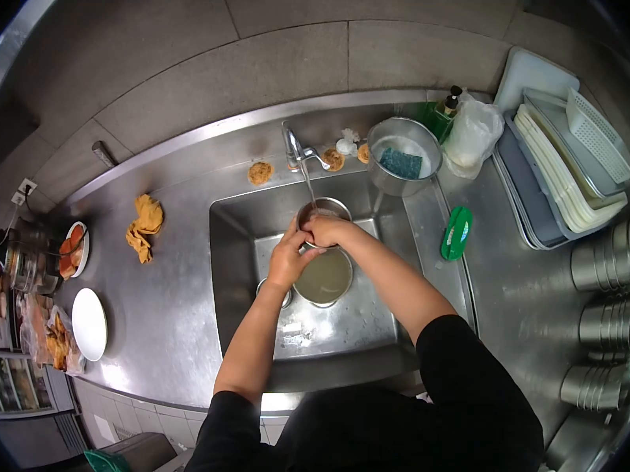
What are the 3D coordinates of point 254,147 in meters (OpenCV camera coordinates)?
(-0.167, -0.246, 0.623)

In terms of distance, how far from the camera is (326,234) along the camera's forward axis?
1.595 feet

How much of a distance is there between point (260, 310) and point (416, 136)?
54.7 centimetres

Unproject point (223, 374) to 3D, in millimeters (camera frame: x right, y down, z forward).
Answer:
(-152, 229, 332)

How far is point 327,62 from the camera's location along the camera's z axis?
408 mm

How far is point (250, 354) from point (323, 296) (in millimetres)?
1519

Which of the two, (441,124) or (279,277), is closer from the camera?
(279,277)

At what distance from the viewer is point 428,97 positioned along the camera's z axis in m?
0.492

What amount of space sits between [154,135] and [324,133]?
465 millimetres

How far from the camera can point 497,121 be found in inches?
16.60

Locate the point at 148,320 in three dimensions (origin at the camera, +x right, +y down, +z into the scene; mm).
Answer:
(-484, 246, 549)

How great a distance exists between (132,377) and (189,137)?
74.1cm

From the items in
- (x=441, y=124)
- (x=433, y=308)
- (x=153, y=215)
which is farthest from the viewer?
(x=153, y=215)

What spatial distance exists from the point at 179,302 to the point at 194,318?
0.204 feet

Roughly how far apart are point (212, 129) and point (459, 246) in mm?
636

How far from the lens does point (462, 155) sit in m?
0.504

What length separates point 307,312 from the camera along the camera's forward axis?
0.864m

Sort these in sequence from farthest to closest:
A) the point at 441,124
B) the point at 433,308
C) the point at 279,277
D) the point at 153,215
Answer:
the point at 153,215 → the point at 441,124 → the point at 279,277 → the point at 433,308

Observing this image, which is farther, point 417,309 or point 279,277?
point 279,277

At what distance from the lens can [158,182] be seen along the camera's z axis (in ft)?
2.206

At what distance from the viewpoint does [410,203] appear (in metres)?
0.569

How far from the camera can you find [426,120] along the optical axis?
555mm

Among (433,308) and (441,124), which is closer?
(433,308)
